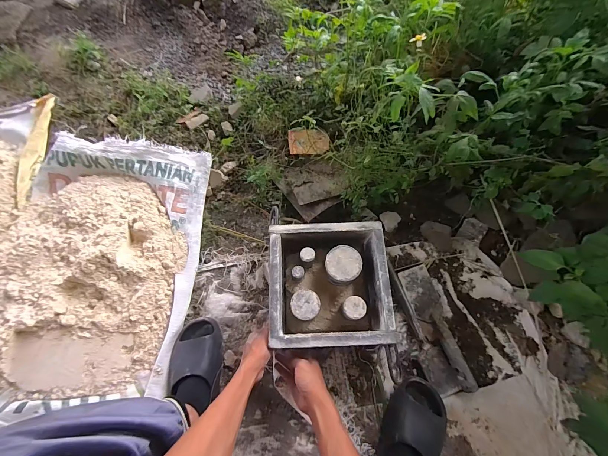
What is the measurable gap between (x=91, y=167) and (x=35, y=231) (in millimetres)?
212

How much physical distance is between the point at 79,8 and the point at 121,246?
1021 millimetres

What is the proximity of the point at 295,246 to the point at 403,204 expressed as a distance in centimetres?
31.1

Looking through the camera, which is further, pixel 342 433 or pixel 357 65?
pixel 357 65

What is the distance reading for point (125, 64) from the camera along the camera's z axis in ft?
3.12

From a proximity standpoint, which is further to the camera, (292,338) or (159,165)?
(159,165)

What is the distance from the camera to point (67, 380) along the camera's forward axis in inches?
23.40

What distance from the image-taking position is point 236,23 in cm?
102.7

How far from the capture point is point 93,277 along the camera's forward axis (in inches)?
25.21

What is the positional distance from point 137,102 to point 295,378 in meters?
0.92

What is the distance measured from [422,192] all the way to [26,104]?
121.9cm

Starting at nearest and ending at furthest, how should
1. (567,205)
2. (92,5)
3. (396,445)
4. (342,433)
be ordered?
(342,433)
(396,445)
(567,205)
(92,5)

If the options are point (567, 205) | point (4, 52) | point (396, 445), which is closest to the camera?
point (396, 445)

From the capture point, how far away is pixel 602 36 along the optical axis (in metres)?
0.52

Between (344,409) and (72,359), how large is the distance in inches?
23.58

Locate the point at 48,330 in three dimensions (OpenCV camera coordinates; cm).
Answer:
(-56.2, 22.5, 60.6)

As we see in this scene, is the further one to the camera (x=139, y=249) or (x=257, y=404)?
(x=139, y=249)

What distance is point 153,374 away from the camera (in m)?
0.59

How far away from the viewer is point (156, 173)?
757 millimetres

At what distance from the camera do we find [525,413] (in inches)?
21.93

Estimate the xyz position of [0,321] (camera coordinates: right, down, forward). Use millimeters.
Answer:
(-673, 206, 611)

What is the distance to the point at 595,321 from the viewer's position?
1.402 ft

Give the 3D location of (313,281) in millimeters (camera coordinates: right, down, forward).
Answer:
(22, 121, 626)
